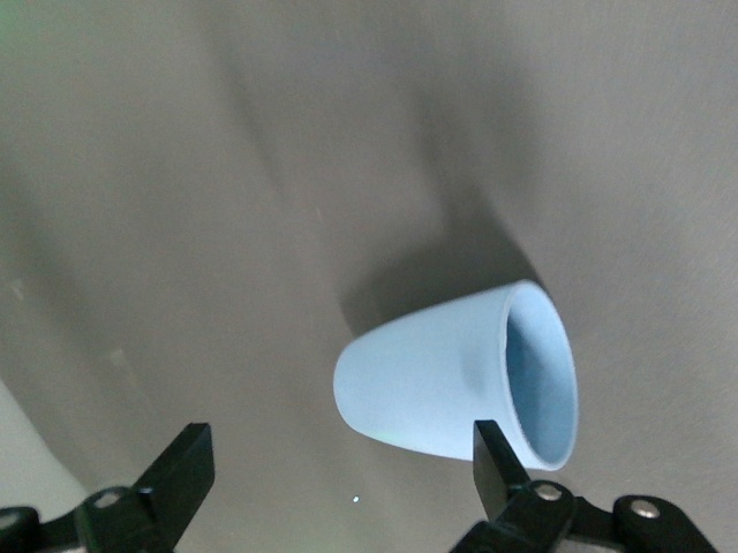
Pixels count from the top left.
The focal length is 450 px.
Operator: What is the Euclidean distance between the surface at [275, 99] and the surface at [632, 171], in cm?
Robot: 17.9cm
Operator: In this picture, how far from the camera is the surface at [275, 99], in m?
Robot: 0.242m
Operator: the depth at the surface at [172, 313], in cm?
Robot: 36.5cm
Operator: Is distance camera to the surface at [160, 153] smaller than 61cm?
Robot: Yes
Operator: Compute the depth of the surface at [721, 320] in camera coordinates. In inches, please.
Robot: 7.5in
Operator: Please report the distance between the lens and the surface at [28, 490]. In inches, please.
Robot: 25.8in
